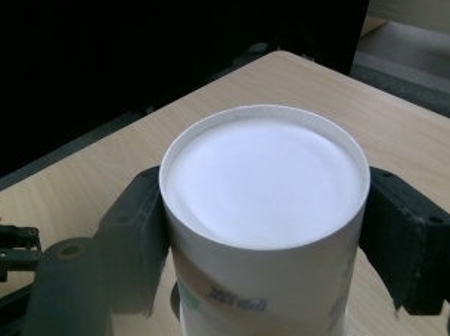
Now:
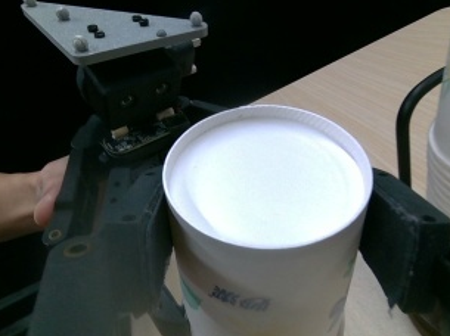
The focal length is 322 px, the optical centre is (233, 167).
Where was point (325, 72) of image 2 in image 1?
[165, 115]
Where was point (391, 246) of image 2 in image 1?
on the gripper
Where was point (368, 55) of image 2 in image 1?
[206, 98]
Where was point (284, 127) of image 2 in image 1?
moved
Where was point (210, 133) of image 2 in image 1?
moved
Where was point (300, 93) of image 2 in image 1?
[138, 140]
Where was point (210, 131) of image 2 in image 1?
moved
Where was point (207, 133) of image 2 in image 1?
moved
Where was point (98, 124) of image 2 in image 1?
out of view
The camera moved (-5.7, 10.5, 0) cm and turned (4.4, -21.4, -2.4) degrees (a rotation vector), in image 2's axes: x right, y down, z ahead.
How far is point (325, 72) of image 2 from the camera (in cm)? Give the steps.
Match in image 1: (165, 115)
Lens distortion: small
With the camera's turn undone = (165, 115) rotated by (-4.4, 21.4, 2.4) degrees = (289, 140)
Parallax in y = 140 − 72 = 68 px
Pixels from centre = 140 − 167 = -27 px
Depth = (focal length × move down − pixels from centre × move ahead) ÷ parallax = (322 × 10.5 − (-27) × 0) ÷ 68 = (3381 − 0) ÷ 68 = 3381 ÷ 68 = 49.7 cm
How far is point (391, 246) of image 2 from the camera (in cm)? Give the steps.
Match in image 1: it moves with the camera, so can't triangulate
Estimated depth ≈ 7.9 cm
